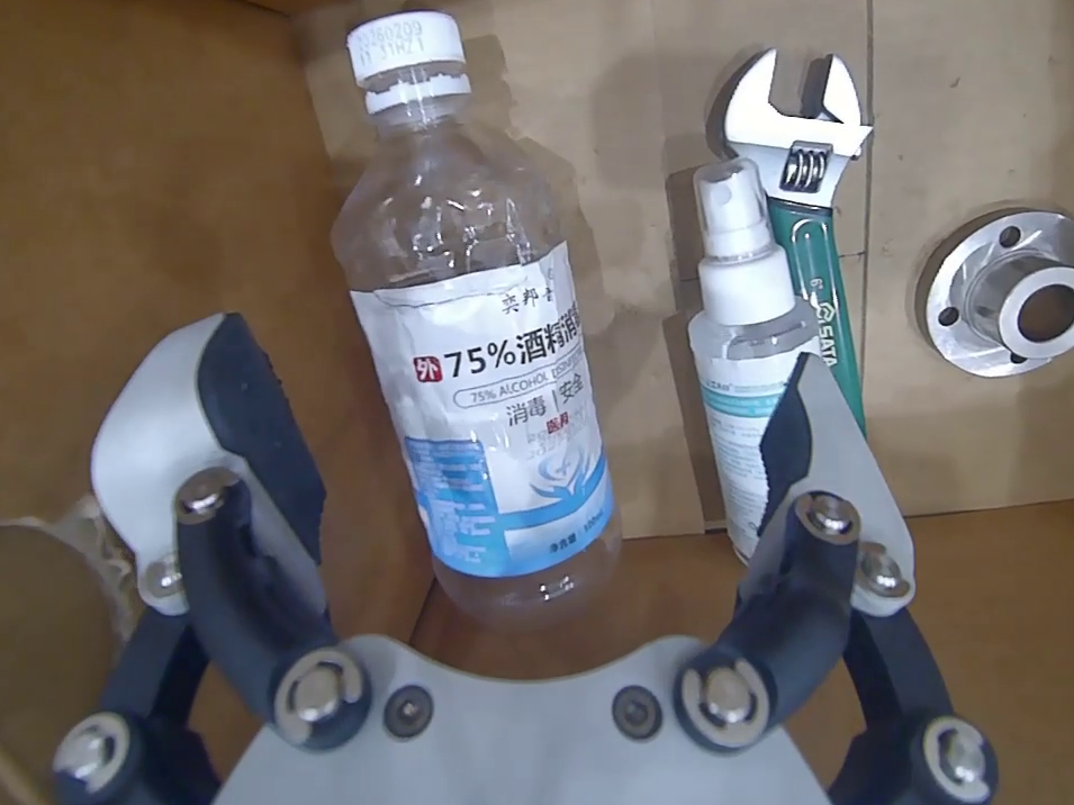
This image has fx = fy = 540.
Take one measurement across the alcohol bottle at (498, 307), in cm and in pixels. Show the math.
Physical size ≈ 6.0 cm
Edges: (370, 347), (573, 284)
Apparent size = √((573 - 370)² + (347 - 284)²) = 213 px
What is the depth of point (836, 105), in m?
0.159
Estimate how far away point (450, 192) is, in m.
0.136
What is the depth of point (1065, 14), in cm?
14.6
